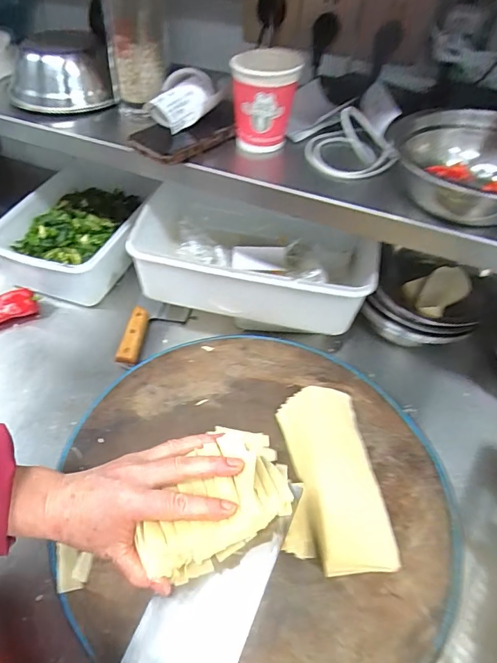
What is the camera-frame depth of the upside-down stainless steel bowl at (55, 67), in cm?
59.8
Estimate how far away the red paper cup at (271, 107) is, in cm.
46.9
